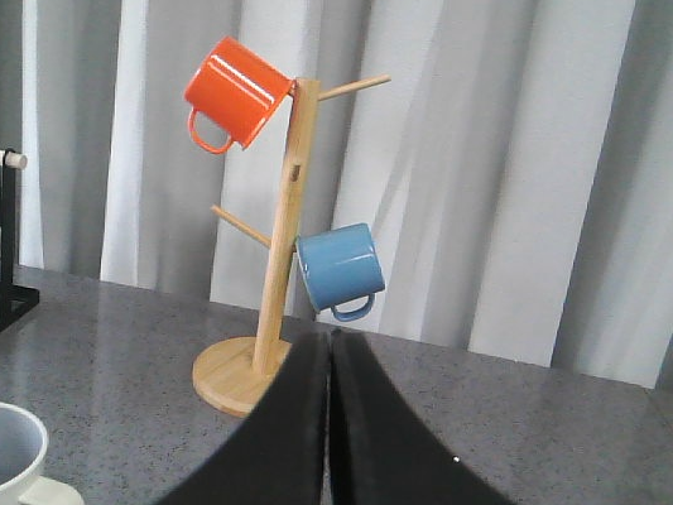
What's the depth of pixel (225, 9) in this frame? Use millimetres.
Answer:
679 millimetres from the camera.
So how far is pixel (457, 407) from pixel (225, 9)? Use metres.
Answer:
Around 0.489 metres, point to point.
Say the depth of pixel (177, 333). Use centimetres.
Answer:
Maybe 66.6 centimetres.
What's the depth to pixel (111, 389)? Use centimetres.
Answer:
Maybe 55.5 centimetres.
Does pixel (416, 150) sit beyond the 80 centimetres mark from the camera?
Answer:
No.
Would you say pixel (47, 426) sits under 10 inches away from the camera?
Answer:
No.
